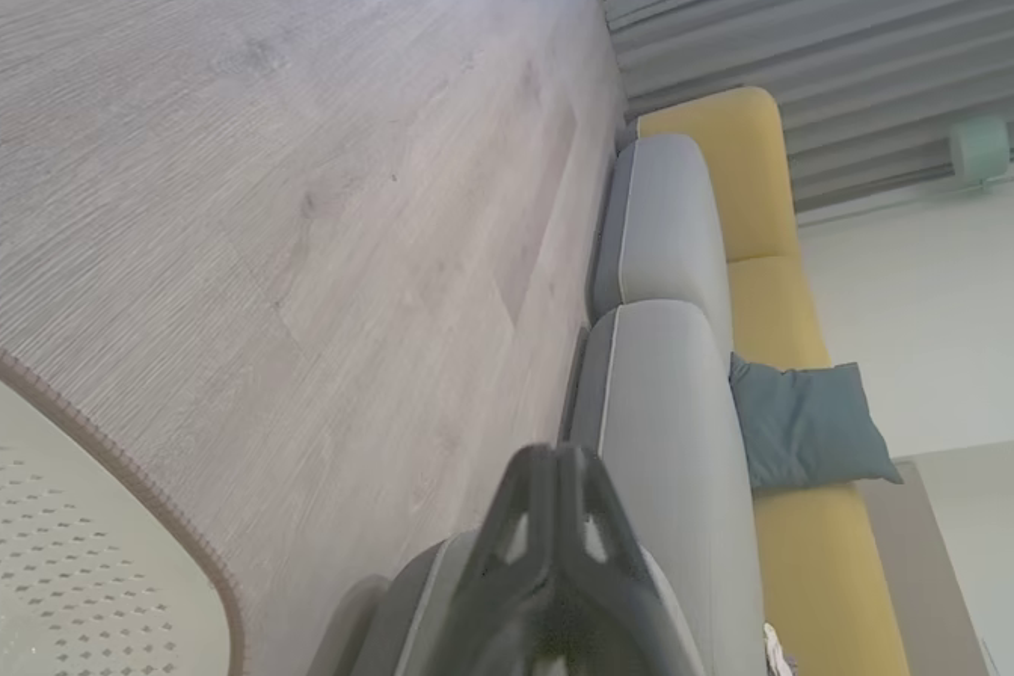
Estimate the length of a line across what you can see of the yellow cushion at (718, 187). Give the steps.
Physical size ≈ 64.6 cm
Endpoints: (704, 99), (731, 260)
Apparent size = √((731 - 704)² + (260 - 99)²) = 163 px
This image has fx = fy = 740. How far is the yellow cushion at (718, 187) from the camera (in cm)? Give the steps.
Depth = focal length · physical size / apparent size = 740 · 64.6 / 163 = 293.3 cm
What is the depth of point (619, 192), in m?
2.468
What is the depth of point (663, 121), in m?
2.980
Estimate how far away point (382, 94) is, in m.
1.100
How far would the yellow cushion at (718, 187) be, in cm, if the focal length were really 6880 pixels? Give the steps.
Depth = focal length · physical size / apparent size = 6880 · 64.6 / 163 = 2726.7 cm
